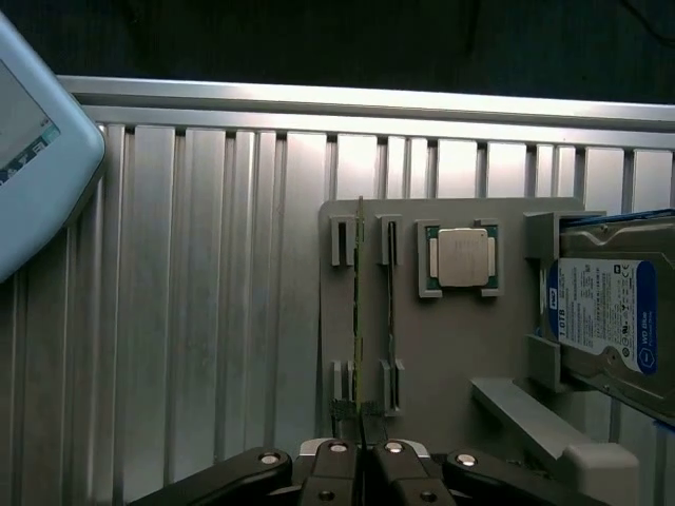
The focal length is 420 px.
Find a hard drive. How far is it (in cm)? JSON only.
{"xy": [610, 285], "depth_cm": 23.9}
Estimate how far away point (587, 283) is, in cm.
25.9
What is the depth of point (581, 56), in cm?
120.3
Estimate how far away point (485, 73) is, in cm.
118.9
